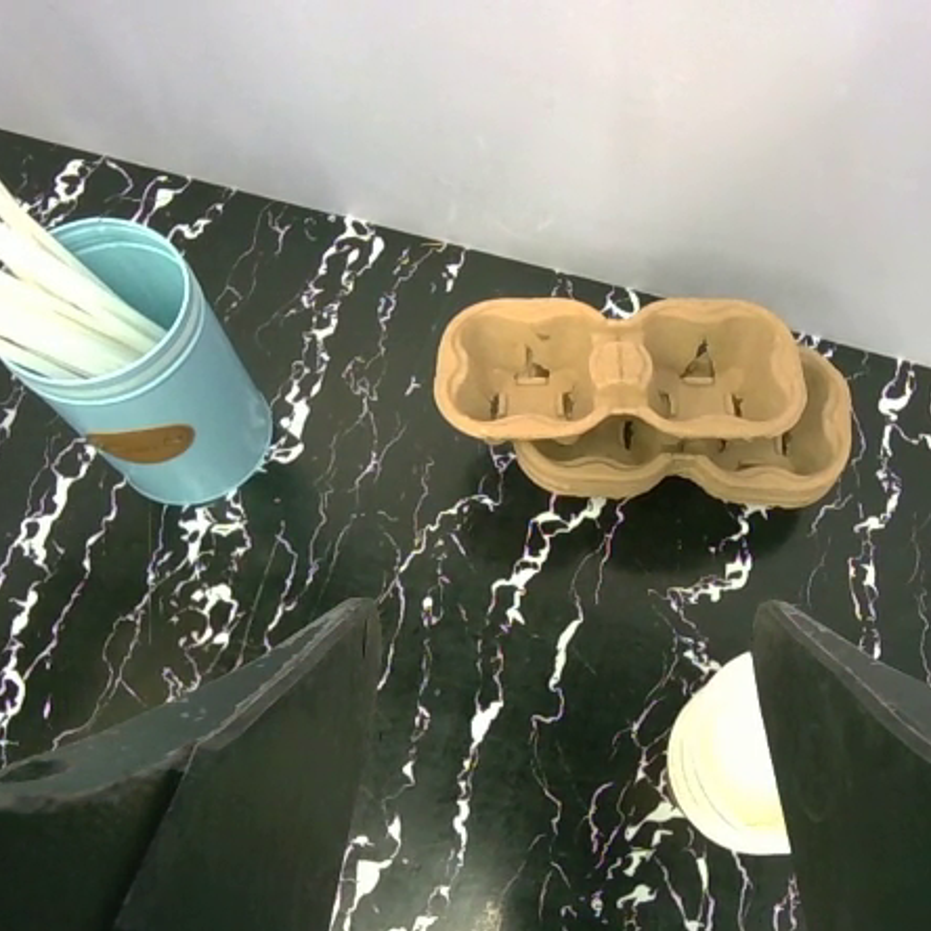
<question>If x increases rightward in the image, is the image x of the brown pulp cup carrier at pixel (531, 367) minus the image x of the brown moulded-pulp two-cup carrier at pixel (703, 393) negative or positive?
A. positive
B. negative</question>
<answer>B</answer>
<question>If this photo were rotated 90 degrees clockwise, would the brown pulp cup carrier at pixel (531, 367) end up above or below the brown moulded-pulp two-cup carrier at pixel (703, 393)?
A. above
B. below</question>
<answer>A</answer>
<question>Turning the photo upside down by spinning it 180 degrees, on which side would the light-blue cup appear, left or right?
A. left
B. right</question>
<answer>B</answer>
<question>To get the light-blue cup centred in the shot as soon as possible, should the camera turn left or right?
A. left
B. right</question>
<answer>A</answer>
